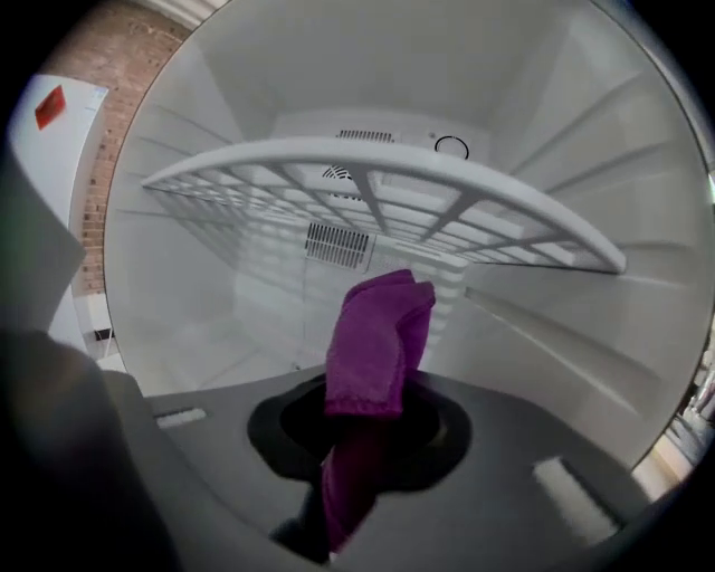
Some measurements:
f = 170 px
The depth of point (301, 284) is 243mm.
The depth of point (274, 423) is 46mm.
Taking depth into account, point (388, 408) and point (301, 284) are 212mm apart.
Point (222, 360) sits 176mm from the camera.
